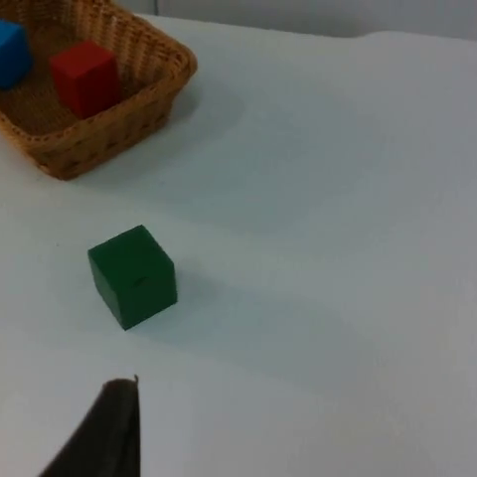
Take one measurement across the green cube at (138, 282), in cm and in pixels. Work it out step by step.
True size ≈ 6.7 cm
Edge pixels: (115, 237), (154, 314)
Size in the image = √((154 - 115)² + (314 - 237)²) = 86 px
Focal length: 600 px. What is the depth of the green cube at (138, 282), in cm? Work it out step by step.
Distance from the camera = focal length × true size / size in the image = 600 × 6.7 / 86 = 46.7 cm
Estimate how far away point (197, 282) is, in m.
0.487
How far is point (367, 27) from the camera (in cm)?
71.0
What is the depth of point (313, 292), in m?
0.473
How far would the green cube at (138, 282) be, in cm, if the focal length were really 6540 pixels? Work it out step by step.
Distance from the camera = focal length × true size / size in the image = 6540 × 6.7 / 86 = 509.5 cm
